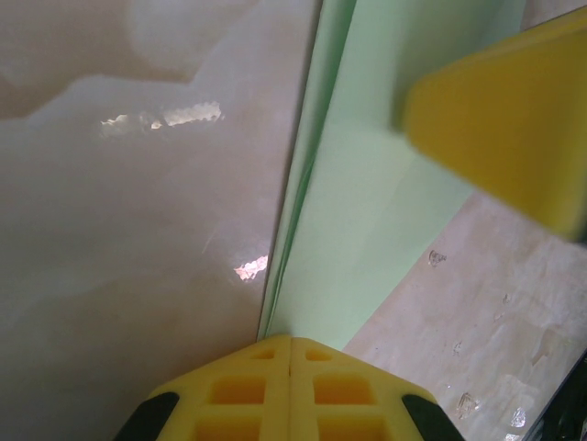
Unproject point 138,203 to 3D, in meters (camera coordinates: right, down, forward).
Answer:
(-0.027, -0.004, 0.065)

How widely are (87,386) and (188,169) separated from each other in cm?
4.4

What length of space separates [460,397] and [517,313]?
6.0 cm

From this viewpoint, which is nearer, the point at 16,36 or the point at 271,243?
the point at 16,36

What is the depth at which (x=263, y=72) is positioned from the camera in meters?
0.074

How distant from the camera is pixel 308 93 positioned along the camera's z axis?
0.268ft

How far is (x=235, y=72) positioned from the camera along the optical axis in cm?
7.0

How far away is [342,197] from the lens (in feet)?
0.313

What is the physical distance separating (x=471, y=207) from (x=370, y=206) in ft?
0.199

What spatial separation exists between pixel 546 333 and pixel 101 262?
0.282 meters

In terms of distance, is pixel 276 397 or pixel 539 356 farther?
pixel 539 356

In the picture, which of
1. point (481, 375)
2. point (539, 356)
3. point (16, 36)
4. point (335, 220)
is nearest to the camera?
point (16, 36)

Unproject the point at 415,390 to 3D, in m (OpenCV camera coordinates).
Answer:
(0.023, 0.031, 0.066)

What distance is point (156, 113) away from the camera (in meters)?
0.063

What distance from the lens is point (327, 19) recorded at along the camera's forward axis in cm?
8.0

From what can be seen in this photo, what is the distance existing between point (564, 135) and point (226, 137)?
2.25 inches

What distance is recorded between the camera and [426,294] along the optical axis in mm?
133

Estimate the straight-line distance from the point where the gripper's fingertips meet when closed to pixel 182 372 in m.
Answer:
0.028

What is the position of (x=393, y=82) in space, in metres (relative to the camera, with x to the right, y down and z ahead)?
(0.029, -0.038, 0.097)

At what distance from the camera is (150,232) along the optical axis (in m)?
0.067

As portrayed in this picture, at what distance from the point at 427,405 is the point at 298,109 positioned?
0.209 ft

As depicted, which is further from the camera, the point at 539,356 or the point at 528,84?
the point at 539,356

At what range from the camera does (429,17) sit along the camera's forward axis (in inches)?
3.94

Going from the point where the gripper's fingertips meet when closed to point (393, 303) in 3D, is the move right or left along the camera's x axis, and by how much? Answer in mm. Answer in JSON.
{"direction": "right", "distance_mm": 35}

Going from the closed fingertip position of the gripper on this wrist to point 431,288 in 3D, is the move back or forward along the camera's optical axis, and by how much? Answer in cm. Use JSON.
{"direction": "forward", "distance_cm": 4.1}

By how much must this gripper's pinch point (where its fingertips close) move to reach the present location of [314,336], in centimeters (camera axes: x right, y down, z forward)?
(0.7, -0.3, 0.7)

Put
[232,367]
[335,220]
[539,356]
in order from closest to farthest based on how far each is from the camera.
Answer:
[232,367] < [335,220] < [539,356]
